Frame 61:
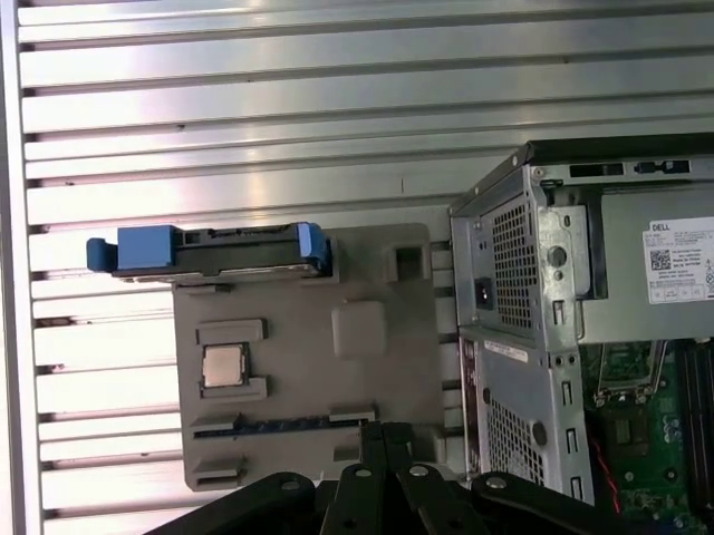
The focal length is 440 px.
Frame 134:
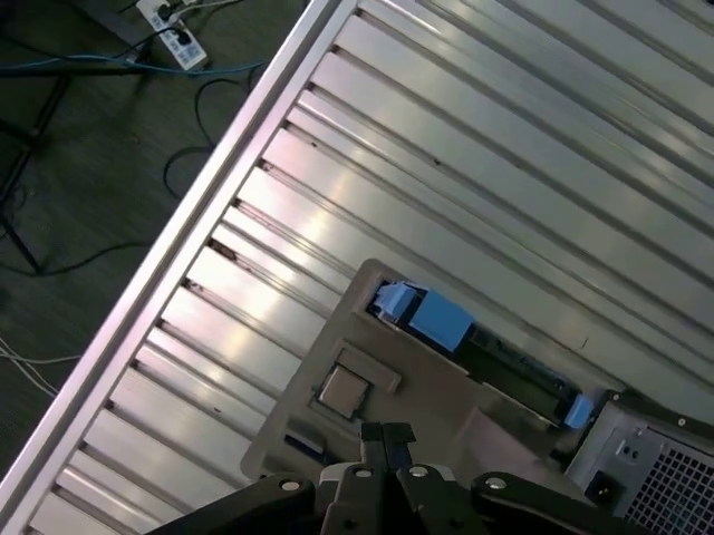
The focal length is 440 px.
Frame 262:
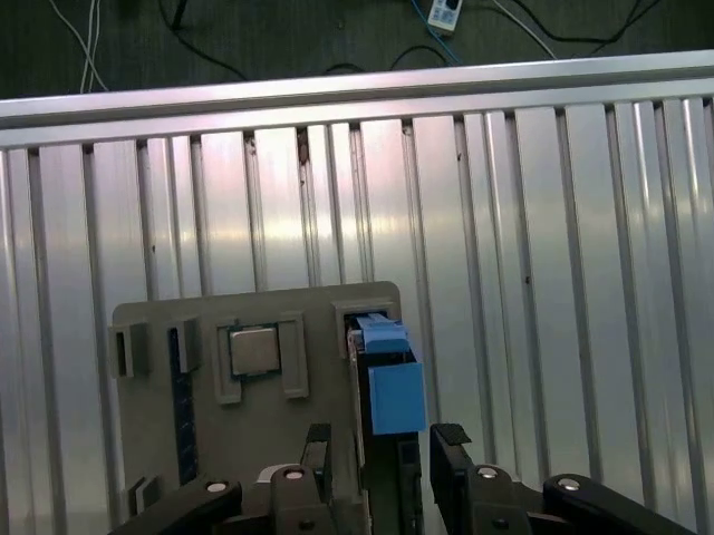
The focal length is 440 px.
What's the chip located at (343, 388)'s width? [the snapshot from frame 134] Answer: My estimate is 3.3 centimetres.
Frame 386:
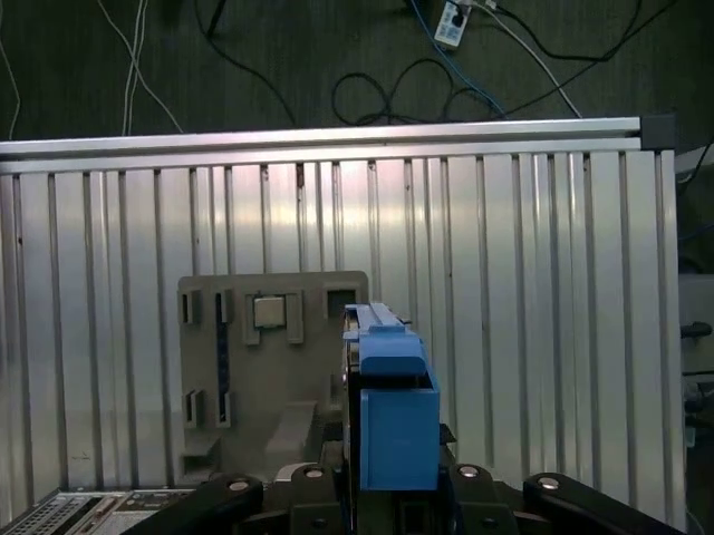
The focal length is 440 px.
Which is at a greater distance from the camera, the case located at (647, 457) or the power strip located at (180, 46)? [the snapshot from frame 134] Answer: The power strip is further away.
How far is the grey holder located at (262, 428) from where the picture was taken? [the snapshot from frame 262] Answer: Roughly 31.7 centimetres from the viewpoint.
